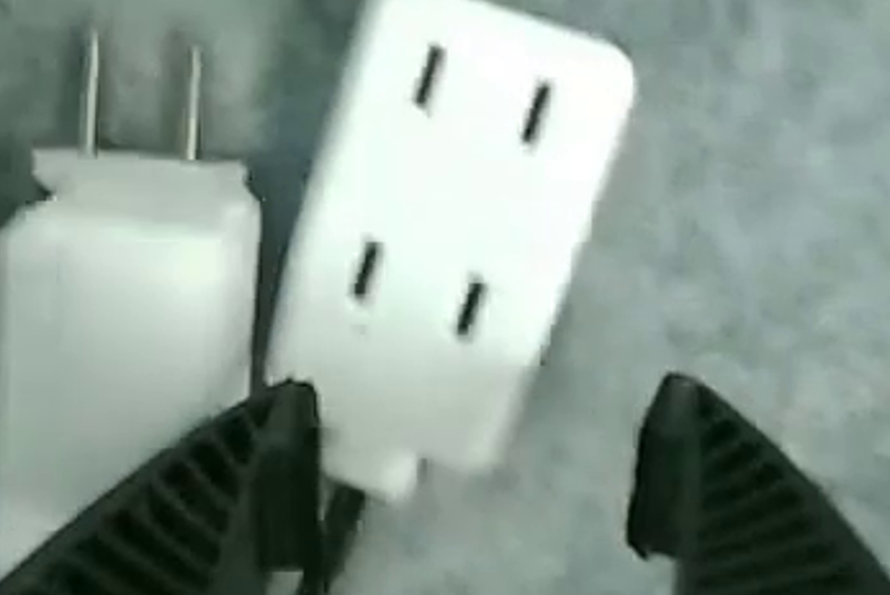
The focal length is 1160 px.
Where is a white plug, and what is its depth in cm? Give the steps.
Location: (474, 130)
Edge pixels: (356, 485), (514, 11)
Size in pixels = sqrt((514 - 356)^2 + (485 - 11)^2) = 500 px
Actual size ≈ 5.8 cm
Depth = focal length * actual size / size in pixels = 1160 * 5.8 / 500 = 13.5 cm
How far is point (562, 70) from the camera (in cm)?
12.4
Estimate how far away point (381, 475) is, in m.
0.135
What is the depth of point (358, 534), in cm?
14.9
